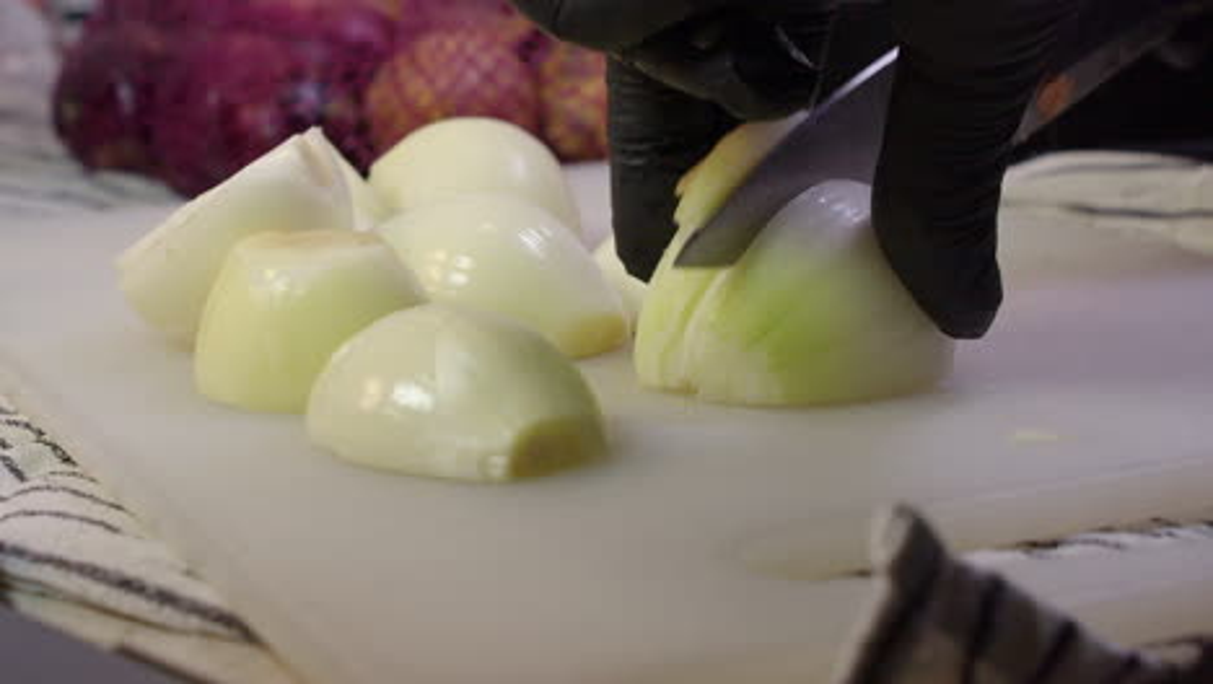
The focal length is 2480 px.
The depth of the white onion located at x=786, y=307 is 0.648 meters.
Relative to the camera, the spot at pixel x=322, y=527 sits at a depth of 0.566 meters.
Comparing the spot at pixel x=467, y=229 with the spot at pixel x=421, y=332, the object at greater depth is the spot at pixel x=467, y=229.
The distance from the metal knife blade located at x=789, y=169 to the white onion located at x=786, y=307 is 0.045 meters.
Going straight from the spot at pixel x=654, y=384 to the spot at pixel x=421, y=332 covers 0.083 meters.
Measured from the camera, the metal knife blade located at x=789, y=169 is 0.671 meters away.
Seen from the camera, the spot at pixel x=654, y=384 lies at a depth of 0.667 meters.
